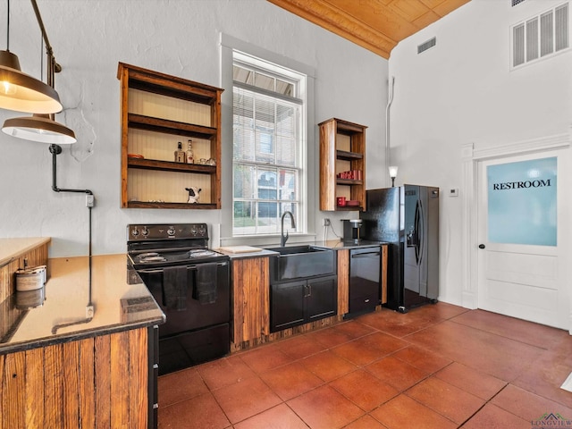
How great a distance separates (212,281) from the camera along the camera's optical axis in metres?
2.51

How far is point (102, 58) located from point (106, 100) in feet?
1.26

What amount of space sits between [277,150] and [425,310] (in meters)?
2.84

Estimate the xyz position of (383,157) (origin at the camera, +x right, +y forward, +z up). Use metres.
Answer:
(1.62, 4.96, 0.94)

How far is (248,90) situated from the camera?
362cm

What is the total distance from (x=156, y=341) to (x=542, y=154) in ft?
13.9

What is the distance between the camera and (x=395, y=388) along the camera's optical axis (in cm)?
216

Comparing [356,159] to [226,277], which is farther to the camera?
[356,159]

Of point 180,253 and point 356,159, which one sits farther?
point 356,159

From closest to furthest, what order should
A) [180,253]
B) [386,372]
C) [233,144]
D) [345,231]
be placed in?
[386,372]
[180,253]
[233,144]
[345,231]

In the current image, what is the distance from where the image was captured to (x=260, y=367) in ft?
8.09

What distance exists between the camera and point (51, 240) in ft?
8.19

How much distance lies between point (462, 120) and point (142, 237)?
13.8ft

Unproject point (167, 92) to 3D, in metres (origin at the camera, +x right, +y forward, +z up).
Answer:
(-1.19, 3.01, 1.23)

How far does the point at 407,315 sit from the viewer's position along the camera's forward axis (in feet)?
12.1

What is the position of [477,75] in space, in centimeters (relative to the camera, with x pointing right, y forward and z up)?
(250, 390, 182)

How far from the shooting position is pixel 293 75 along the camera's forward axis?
400 centimetres

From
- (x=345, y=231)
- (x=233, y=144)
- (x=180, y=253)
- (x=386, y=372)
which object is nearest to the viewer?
(x=386, y=372)

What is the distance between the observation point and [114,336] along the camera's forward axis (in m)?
1.01

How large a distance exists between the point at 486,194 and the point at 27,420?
15.0 ft

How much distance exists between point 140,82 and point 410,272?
12.3 ft

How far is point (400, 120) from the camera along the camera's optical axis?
4.82m

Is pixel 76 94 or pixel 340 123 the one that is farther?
pixel 340 123
